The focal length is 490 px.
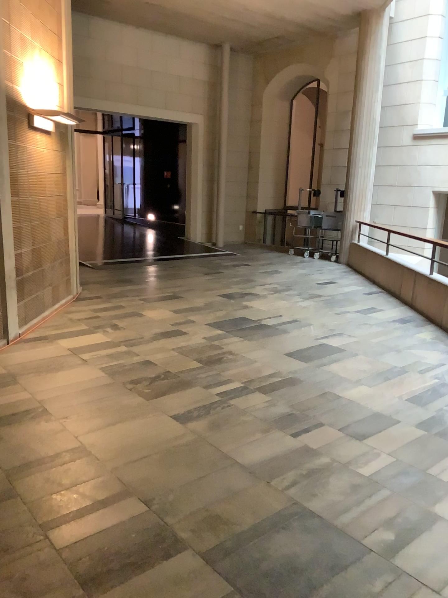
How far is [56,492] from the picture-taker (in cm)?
244

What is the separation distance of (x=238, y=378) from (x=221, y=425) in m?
0.81

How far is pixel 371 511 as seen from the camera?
2365 mm

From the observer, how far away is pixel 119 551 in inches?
81.2

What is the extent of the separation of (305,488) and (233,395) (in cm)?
120

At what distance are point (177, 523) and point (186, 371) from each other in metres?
1.87

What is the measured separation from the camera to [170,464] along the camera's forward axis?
107 inches

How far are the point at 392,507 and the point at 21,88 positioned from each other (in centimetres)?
445

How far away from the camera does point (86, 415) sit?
128 inches

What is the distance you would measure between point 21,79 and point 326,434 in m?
4.00

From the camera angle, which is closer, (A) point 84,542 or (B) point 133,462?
(A) point 84,542

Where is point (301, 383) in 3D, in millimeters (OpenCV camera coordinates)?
(600, 677, 3908)

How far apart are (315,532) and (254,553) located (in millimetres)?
316

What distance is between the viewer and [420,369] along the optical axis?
426cm

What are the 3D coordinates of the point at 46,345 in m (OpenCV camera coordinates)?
(-1.64, 0.44, 4.55)

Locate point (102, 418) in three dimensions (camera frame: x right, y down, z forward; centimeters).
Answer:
(-79, 78, 321)

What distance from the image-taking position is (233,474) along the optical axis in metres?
2.65

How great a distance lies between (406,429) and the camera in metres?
3.18

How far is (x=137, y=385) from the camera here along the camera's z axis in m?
3.75
